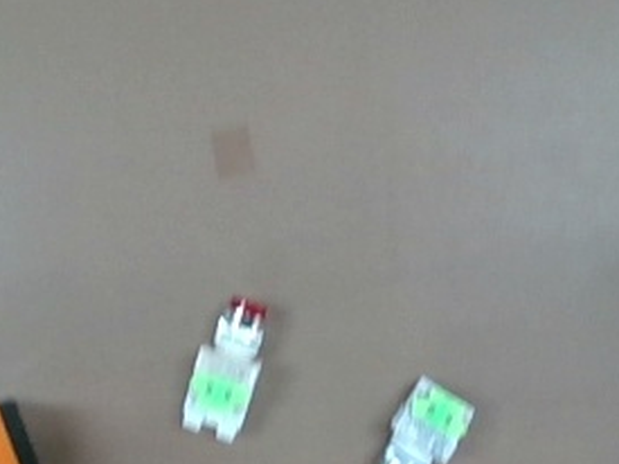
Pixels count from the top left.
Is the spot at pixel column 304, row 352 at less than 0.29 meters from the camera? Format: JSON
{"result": false}

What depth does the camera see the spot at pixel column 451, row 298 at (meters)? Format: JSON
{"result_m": 0.537}

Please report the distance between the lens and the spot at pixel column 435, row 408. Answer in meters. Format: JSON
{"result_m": 0.510}

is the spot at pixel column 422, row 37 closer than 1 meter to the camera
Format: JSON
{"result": true}

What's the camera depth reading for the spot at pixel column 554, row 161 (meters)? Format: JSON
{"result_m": 0.540}

